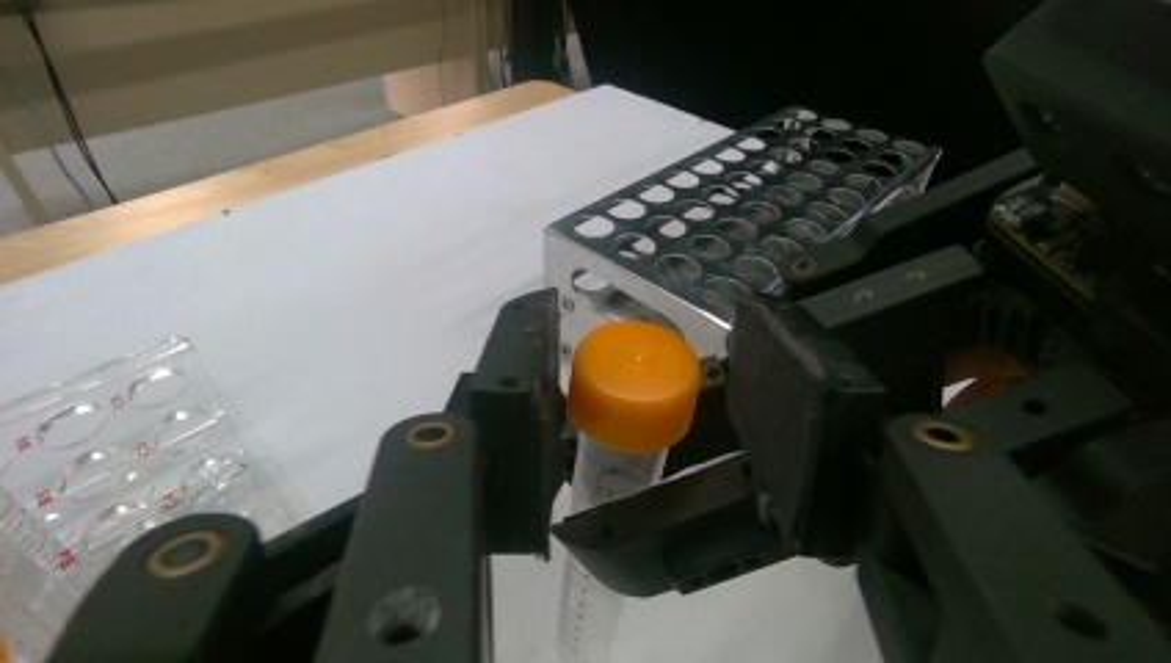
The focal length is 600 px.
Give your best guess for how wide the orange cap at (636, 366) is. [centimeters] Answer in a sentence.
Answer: The span of the orange cap at (636, 366) from edge to edge is 1.9 centimetres.
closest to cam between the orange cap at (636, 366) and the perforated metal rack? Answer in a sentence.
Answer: Between the orange cap at (636, 366) and the perforated metal rack, the one closer to the camera is the orange cap.
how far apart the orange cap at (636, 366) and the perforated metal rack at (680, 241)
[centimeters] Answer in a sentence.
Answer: A string stretched from the orange cap at (636, 366) to the perforated metal rack at (680, 241) would measure 18.4 centimetres.
